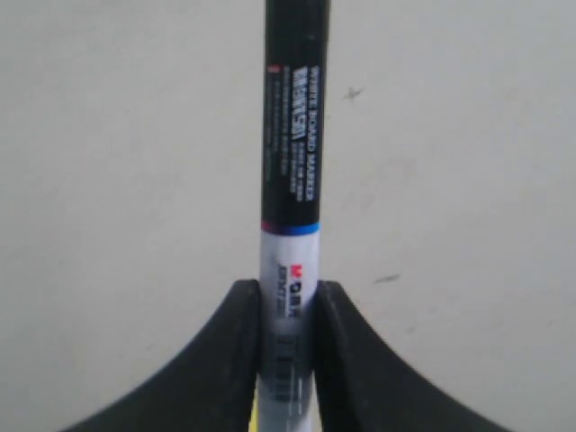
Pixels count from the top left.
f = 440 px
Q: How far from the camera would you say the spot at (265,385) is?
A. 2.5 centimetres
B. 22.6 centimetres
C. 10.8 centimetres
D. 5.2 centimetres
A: C. 10.8 centimetres
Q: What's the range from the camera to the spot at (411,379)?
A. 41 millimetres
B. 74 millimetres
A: B. 74 millimetres
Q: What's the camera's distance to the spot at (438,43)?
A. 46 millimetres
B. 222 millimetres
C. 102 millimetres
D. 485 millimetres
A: B. 222 millimetres
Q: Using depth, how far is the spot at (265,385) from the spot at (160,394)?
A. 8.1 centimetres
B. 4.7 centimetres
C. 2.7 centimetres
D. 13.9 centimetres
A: B. 4.7 centimetres
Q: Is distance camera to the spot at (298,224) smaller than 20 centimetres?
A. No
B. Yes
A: B. Yes
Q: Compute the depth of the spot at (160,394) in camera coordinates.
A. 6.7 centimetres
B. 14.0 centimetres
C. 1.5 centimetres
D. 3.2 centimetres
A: A. 6.7 centimetres
